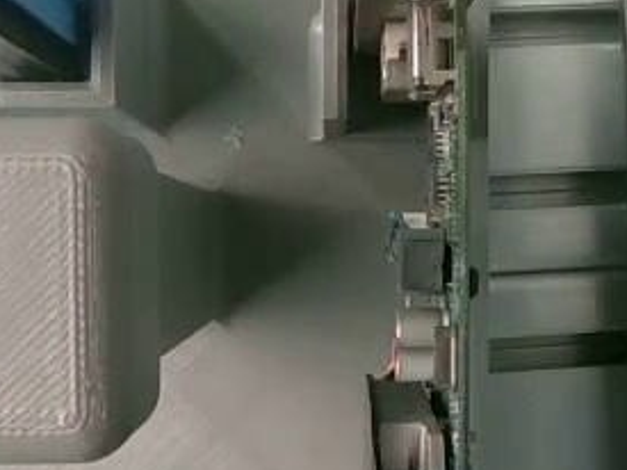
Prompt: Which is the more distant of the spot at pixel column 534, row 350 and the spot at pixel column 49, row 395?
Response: the spot at pixel column 534, row 350

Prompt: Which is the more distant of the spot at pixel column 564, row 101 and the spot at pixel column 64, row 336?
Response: the spot at pixel column 564, row 101

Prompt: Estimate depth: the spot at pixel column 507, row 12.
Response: around 0.218 metres

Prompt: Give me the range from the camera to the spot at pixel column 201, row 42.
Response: around 0.217 metres

